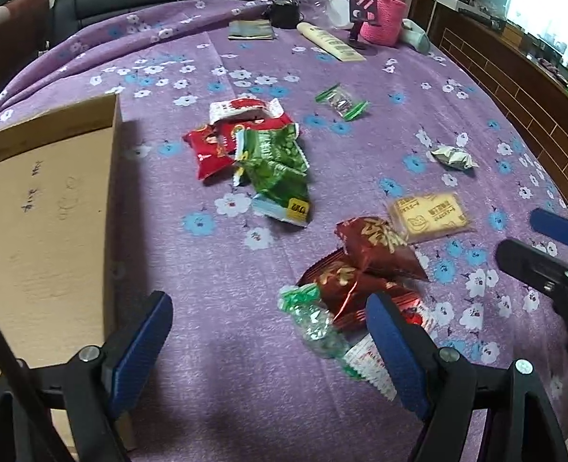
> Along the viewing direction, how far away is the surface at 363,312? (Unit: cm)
14 cm.
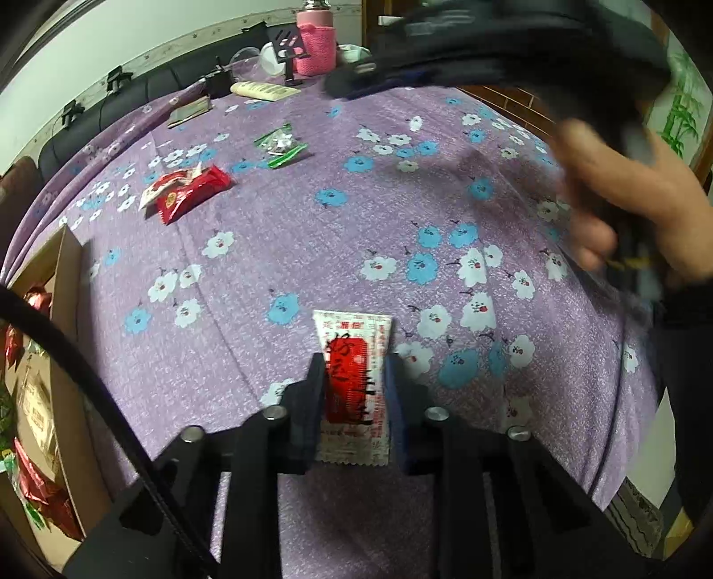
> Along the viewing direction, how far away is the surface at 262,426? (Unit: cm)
7 cm.
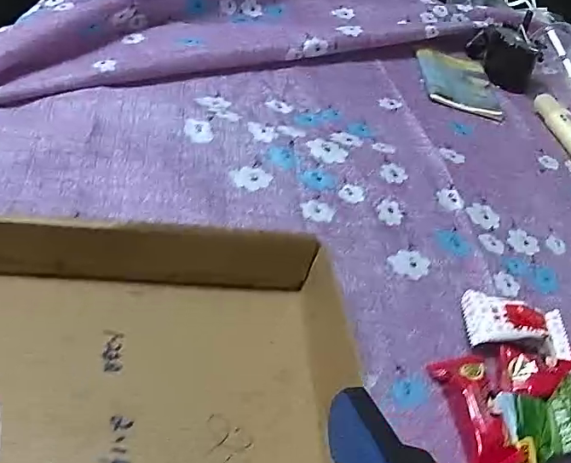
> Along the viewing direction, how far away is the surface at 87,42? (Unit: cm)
39 cm.
